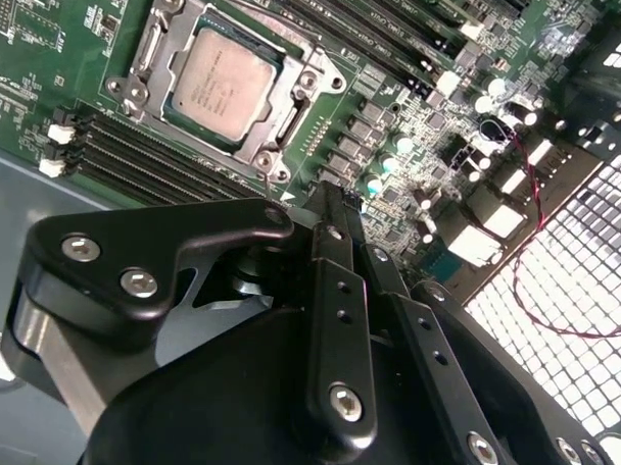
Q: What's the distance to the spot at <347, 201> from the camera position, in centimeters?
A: It's about 15.4 cm away.
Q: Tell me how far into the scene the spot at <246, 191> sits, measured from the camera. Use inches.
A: About 8.8 in.
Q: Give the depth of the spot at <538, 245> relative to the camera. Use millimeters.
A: Somewhere near 194 mm.
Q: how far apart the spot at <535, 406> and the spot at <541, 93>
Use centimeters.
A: My estimate is 16.8 cm.
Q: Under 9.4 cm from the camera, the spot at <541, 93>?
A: nope
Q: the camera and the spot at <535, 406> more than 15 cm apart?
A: nope
